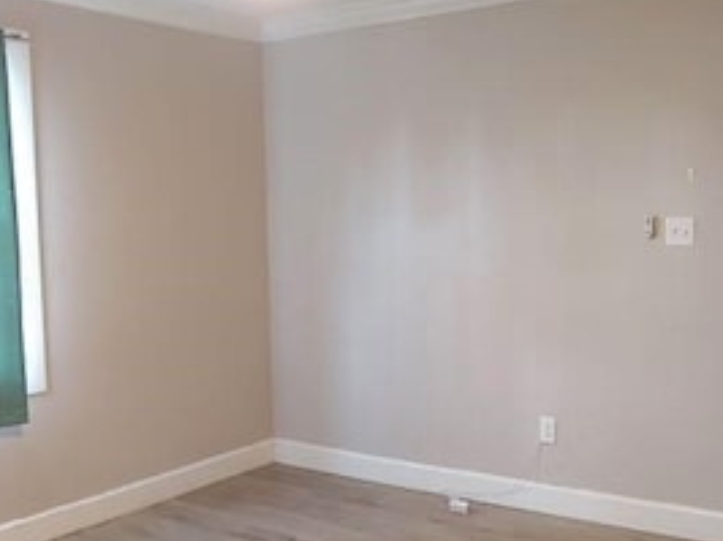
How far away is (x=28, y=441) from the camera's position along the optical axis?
4017 millimetres

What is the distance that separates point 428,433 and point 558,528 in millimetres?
876

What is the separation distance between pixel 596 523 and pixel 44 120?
3045 mm

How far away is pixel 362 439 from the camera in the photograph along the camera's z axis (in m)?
4.81

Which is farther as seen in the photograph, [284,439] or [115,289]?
[284,439]

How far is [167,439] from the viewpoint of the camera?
15.1ft

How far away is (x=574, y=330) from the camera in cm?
403

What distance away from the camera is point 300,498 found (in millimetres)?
4514

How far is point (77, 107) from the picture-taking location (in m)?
4.15

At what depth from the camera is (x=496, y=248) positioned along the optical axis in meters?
4.26

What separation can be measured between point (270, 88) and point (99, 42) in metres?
1.06

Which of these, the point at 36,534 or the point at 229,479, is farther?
the point at 229,479

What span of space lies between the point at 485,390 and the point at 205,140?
76.3 inches

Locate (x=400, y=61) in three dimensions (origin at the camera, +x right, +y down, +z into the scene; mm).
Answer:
(211, -1053, 4502)

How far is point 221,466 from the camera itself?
486 centimetres

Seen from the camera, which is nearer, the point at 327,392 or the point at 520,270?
the point at 520,270

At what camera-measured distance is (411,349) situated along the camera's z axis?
15.0 ft

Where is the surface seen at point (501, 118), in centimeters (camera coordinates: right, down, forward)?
(67, -72, 418)

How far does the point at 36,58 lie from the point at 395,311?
2052mm

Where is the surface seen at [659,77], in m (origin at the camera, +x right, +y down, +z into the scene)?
(1.27, -0.82, 3.71)

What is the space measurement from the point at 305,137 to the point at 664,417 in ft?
7.85
